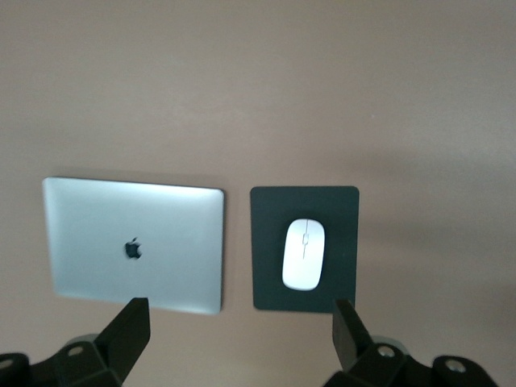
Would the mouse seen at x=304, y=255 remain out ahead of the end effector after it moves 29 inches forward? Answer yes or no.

no

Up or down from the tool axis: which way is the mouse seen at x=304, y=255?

down

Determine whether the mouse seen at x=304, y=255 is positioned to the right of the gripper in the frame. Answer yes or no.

yes

